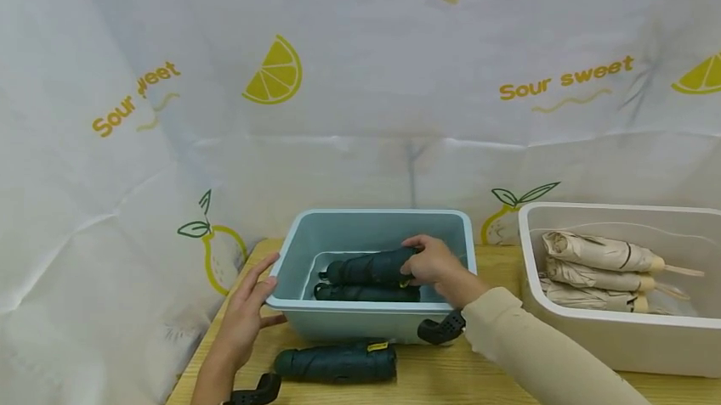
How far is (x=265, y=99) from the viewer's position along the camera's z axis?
0.611 meters

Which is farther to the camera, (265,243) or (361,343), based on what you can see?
(265,243)

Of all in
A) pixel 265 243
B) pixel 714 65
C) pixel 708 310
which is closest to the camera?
pixel 714 65

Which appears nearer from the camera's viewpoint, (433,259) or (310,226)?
(433,259)

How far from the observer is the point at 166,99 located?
61.2cm

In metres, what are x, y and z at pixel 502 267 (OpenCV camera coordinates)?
(0.254, 0.129, 0.689)

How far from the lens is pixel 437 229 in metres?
0.646

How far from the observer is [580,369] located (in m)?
0.338

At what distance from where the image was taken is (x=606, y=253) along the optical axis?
54.9 centimetres

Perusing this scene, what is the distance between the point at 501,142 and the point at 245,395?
19.91 inches

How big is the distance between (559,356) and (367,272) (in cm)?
33.2

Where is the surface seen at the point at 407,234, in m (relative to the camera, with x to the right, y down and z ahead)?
(0.080, 0.060, 0.668)

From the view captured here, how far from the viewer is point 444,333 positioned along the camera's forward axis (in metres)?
0.453

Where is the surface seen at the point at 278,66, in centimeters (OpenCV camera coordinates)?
(-11.3, -21.1, 56.7)

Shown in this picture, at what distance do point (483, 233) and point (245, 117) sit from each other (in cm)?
47.5

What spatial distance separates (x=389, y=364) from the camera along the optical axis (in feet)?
1.828

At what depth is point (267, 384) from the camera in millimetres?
523

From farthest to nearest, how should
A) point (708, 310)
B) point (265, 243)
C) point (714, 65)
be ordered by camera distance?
1. point (265, 243)
2. point (708, 310)
3. point (714, 65)

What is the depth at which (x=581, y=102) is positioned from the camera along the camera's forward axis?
0.512m

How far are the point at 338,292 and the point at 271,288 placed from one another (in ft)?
0.452

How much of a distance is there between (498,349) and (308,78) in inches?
18.15

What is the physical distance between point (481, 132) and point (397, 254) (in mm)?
246
